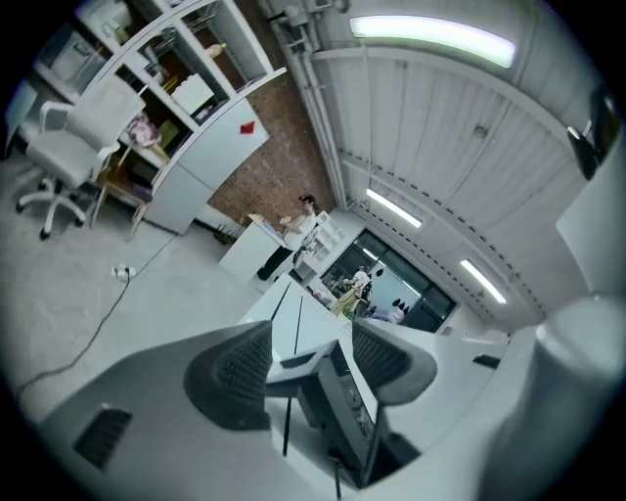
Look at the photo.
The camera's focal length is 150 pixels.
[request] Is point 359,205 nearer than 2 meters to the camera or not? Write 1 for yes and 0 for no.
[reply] 0
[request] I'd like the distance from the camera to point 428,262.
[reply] 3.5 meters
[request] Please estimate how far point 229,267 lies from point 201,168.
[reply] 1.2 meters
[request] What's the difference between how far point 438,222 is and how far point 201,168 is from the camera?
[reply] 1.2 meters
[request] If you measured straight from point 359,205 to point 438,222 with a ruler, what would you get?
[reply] 2.5 meters
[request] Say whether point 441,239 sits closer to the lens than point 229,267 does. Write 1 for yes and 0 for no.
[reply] 0
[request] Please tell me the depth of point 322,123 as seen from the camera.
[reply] 2.1 meters
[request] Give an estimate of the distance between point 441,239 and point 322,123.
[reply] 3.3 meters
